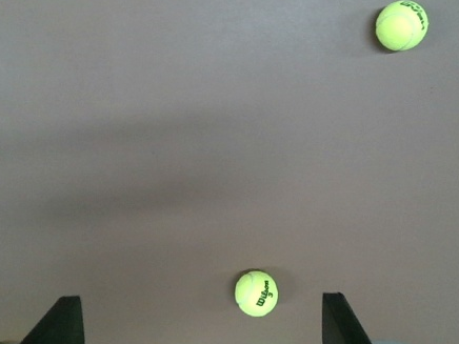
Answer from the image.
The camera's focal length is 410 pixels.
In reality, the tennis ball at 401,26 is 6.4cm wide.
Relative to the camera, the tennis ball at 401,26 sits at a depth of 52.8cm.
